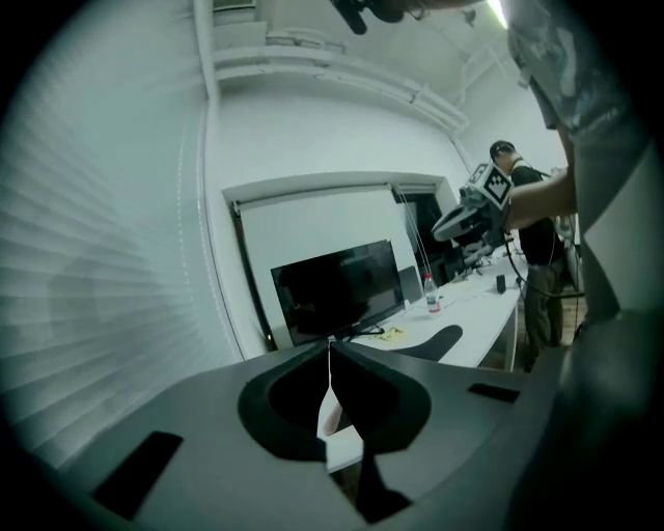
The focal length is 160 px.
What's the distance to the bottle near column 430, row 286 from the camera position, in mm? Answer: 706mm from the camera.
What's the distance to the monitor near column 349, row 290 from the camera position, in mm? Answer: 728mm from the camera.
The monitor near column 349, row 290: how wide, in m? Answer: My estimate is 0.388m.
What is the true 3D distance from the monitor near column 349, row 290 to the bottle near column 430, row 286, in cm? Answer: I get 41.2cm.
